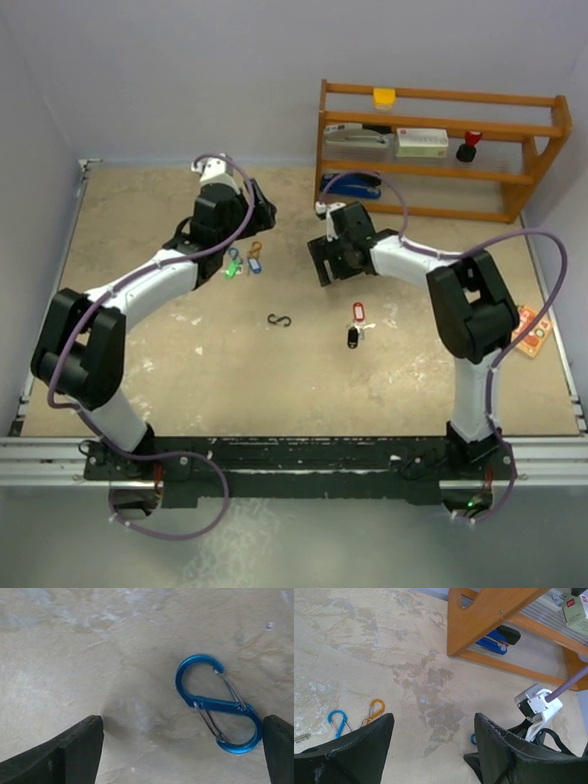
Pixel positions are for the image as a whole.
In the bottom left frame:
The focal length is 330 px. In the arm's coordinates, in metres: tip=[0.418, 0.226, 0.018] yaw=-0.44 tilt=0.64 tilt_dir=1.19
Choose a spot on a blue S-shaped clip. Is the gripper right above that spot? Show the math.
Blue S-shaped clip: pixel (219, 704)
Where the gripper would land: (182, 719)
Gap right in the picture ≈ 0.017 m
Gap up in the picture ≈ 0.008 m
Picture right, in the arm's axes = (cos(yaw), sin(yaw)) = (cos(-0.44), sin(-0.44)) = (0.905, -0.426)
Picture up, in the arm's axes = (-sin(yaw), cos(yaw)) = (0.426, 0.905)
Move = gap right × picture right + gap up × picture up = 0.017 × (0.905, -0.426) + 0.008 × (0.426, 0.905) = (0.019, 0.000) m
Goal = tip + move = (0.418, 0.226) + (0.019, 0.000) = (0.437, 0.226) m
Distance to move = √(0.019² + 0.000²) = 0.019 m
Lined up (within 0.02 m)? 0.019 < 0.02, so yes
